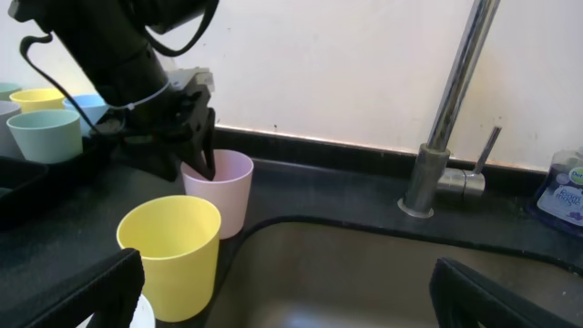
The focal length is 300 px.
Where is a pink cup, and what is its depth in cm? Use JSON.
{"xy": [225, 190], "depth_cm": 29.9}
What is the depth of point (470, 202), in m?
0.440
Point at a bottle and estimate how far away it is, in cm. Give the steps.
Location: (556, 206)
Edge pixels: (554, 155), (554, 227)
Size in pixels = 227 − 155 = 72 px
Physical size ≈ 10.0 cm
Depth = focal length × physical size / size in pixels = 300 × 10.0 / 72 = 41.7 cm
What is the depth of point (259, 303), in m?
0.276
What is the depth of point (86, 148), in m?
0.430
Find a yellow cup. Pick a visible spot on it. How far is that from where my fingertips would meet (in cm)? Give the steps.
Where the fingertips would meet: at (290, 258), depth ≈ 9.9 cm
Yellow cup: at (168, 228), depth ≈ 26.4 cm
Ahead = object depth − fingertip depth = 26.4 − 9.9 = 16.5 cm
Right of the fingertips ≈ -10.8 cm
Down from the fingertips ≈ 2.4 cm
Distance = √(ahead² + right² + down²) = √(16.5² + (-10.8)² + 2.4²) = 19.9 cm
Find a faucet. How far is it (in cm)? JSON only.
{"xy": [434, 178], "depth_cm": 37.7}
